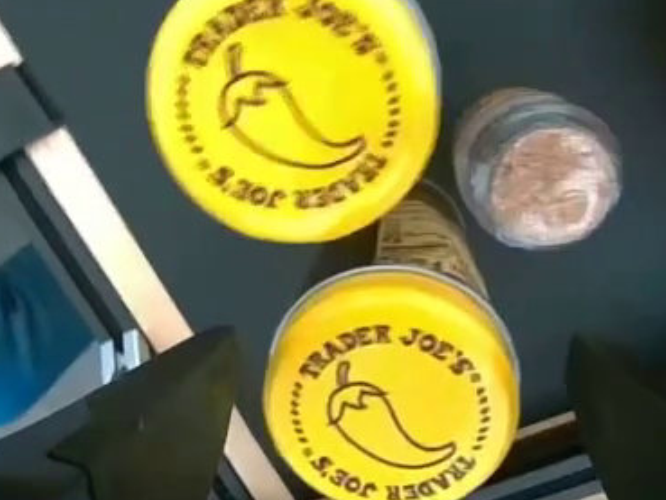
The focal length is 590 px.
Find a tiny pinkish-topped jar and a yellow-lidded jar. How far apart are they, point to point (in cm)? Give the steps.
Tiny pinkish-topped jar: at (540, 166), depth: about 14.1 cm
Yellow-lidded jar: at (392, 390), depth: about 10.7 cm
Gap in the image plane: about 5.9 cm
Depth gap = 14.1 - 10.7 = 3.4 cm
Distance = sqrt(gap in the image plane^2 + depth gap^2) = sqrt(5.9^2 + 3.4^2) = 6.8 cm
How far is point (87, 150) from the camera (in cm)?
20.9
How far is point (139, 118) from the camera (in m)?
0.204
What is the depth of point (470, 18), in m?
0.185
